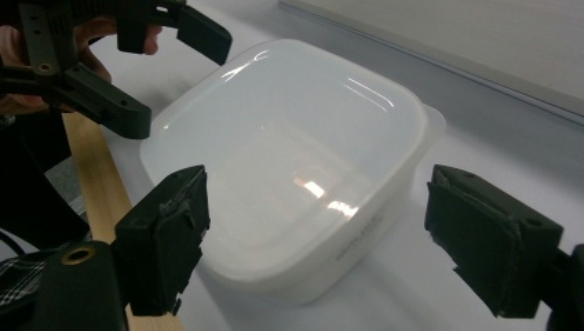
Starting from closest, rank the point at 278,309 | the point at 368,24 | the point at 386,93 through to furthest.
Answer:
the point at 386,93, the point at 278,309, the point at 368,24

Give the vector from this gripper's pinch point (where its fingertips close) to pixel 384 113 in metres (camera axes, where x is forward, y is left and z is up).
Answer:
(0.018, -0.032, 0.029)

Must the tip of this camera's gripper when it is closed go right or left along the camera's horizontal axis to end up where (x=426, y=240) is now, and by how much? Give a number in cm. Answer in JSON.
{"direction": "right", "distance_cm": 6.2}

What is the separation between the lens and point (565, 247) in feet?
0.455

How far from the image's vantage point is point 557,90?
0.168m

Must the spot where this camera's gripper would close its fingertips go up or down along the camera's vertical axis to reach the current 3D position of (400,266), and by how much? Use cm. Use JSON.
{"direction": "down", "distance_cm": 4.6}

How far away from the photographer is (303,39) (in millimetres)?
286

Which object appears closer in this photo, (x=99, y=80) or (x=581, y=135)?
(x=99, y=80)

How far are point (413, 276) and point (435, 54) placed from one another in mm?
157

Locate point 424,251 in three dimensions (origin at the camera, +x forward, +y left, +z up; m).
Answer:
(0.154, -0.069, -0.045)

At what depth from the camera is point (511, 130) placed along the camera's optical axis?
0.179m

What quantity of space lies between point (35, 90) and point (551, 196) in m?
0.251

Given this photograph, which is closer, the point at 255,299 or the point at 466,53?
the point at 255,299

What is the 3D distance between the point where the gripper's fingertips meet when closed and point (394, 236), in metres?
0.076

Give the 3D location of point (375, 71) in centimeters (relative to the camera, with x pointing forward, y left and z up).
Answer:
(23.7, -6.6, 7.4)

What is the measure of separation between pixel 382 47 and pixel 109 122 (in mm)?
212

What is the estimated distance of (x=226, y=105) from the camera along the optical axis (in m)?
0.156

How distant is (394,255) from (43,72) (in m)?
0.184

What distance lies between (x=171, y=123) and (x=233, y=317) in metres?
0.109

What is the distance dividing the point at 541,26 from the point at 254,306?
253mm

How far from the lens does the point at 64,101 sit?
132 millimetres

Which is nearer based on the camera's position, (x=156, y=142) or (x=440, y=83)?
(x=156, y=142)

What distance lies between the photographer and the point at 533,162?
165 millimetres

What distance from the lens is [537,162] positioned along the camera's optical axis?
0.539ft

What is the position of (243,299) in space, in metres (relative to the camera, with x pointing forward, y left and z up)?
(0.164, 0.027, -0.074)

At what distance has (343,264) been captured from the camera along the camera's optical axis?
0.155 m

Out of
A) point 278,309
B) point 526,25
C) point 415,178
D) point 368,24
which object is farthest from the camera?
point 368,24
